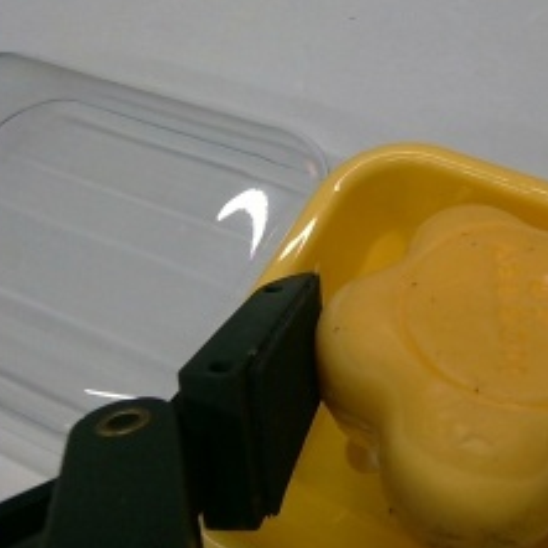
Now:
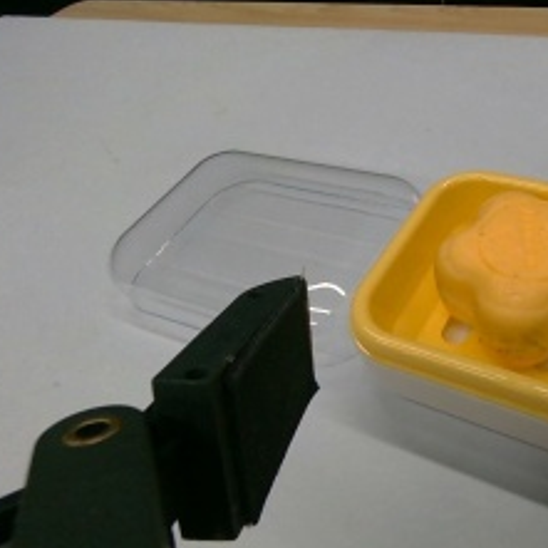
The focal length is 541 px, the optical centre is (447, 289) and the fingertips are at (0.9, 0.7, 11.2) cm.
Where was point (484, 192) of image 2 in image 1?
[433, 186]
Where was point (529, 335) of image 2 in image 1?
[499, 532]
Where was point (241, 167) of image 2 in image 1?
[39, 76]
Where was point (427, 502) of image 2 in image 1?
out of view
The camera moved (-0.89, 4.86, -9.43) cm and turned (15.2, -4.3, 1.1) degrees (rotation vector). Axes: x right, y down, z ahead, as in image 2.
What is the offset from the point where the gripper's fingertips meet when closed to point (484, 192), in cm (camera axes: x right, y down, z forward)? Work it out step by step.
Same point in image 1: (433, 186)
Lens distortion: small
With the camera's turn undone = (433, 186) rotated by (-15.2, 4.3, -1.1) degrees = (473, 331)
Shift in y = 331 − 192 = 139 px
Pixels from centre = 331 − 289 = 42 px
Depth = (focal length × move down − pixels from centre × move ahead) ÷ shift = (541 × 4.86 − 42 × (-9.43)) ÷ 139 = (2629.26 − (-396.06)) ÷ 139 = 3025.32 ÷ 139 = 21.8 cm
Right of the camera = (x − centre x) × depth ÷ focal length = (484 − 447) × 21.8 ÷ 541 = 1.5 cm
Down from the camera = (y − centre y) × depth ÷ focal length = (192 − 289) × 21.8 ÷ 541 = -3.9 cm
Offset = (right, down, depth) − fingertips = (1.5, -3.9, 21.8) − (0.9, 0.7, 11.2) = (0.6, -4.6, 10.6) cm
Between the fingers? no
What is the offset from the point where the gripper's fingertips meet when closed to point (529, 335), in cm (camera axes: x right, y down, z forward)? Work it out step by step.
Same point in image 1: (499, 532)
Lens distortion: small
With the camera's turn undone = (499, 532) rotated by (-15.2, 4.3, -1.1) degrees = (561, 736)
Shift in y = 736 − 335 = 401 px
Pixels from centre = 736 − 289 = 447 px
Depth = (focal length × move down − pixels from centre × move ahead) ÷ shift = (541 × 4.86 − 447 × (-9.43)) ÷ 401 = (2629.26 − (-4215.21)) ÷ 401 = 6844.47 ÷ 401 = 17.1 cm
Right of the camera = (x − centre x) × depth ÷ focal length = (529 − 447) × 17.1 ÷ 541 = 2.6 cm
Down from the camera = (y − centre y) × depth ÷ focal length = (335 − 289) × 17.1 ÷ 541 = 1.5 cm
Offset = (right, down, depth) − fingertips = (2.6, 1.5, 17.1) − (0.9, 0.7, 11.2) = (1.7, 0.8, 5.9) cm
Between the fingers? no
